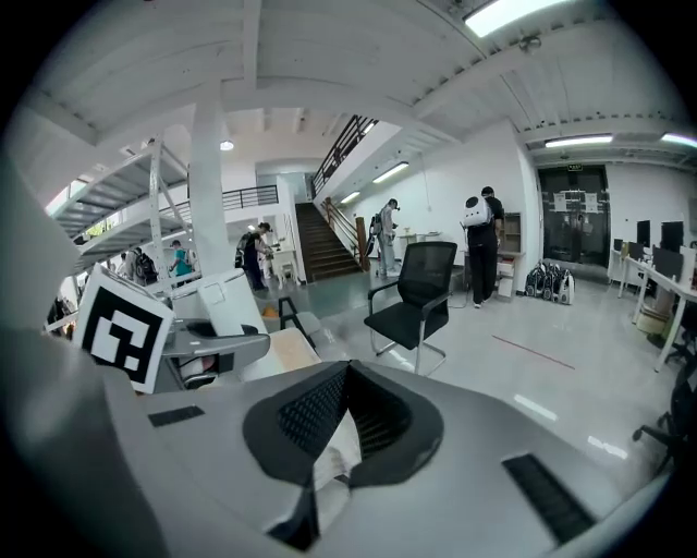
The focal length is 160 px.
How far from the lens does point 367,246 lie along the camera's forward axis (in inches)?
140.91

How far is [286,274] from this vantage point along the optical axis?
3.86 meters

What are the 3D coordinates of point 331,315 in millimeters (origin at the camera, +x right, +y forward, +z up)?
(-222, 1952, -402)

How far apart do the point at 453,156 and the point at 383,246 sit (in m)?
2.18

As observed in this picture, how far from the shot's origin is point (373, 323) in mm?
1181

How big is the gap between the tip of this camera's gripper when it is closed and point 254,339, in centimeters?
11.2

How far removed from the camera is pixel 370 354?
57.79 inches

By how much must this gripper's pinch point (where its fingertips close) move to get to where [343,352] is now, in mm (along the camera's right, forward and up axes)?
(-57, 1440, -639)

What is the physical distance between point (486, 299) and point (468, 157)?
2364 millimetres

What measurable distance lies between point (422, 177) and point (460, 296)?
8.398 feet

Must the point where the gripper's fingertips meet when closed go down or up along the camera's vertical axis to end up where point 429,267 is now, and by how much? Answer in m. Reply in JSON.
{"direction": "up", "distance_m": 0.164}

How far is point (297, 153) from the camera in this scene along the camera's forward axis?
5.41 metres

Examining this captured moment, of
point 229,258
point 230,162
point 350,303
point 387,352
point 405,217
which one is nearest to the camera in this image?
point 229,258

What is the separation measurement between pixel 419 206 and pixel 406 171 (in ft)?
3.02

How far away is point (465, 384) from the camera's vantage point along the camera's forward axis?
947mm

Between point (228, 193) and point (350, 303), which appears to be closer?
point (350, 303)

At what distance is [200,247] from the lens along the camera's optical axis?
101.0cm

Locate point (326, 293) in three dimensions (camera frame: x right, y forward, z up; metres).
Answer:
(-0.393, 2.687, -0.191)

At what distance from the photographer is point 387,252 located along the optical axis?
10.489 ft

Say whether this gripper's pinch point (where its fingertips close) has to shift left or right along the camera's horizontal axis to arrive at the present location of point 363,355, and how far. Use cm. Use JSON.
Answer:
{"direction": "right", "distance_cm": 13.0}

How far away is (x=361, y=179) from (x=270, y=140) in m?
4.41

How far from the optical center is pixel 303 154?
5.51 metres

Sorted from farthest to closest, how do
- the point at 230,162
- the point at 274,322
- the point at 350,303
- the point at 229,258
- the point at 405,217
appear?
the point at 230,162 → the point at 405,217 → the point at 350,303 → the point at 229,258 → the point at 274,322

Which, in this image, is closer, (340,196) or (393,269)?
(393,269)

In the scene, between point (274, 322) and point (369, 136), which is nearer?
point (274, 322)

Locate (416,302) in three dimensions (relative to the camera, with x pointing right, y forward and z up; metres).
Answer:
(0.547, 1.299, -0.167)

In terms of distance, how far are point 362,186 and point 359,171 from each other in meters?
1.28
